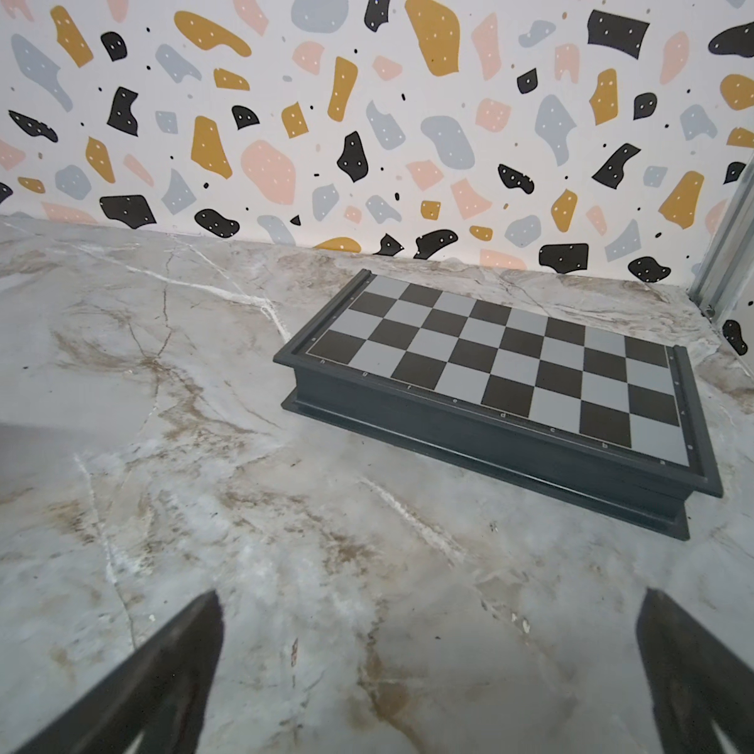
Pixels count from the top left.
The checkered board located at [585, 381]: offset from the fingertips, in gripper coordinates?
right 9.2cm / down 3.1cm / forward 16.9cm
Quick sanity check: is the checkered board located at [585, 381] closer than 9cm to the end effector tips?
nope
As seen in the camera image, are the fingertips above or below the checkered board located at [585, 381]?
below
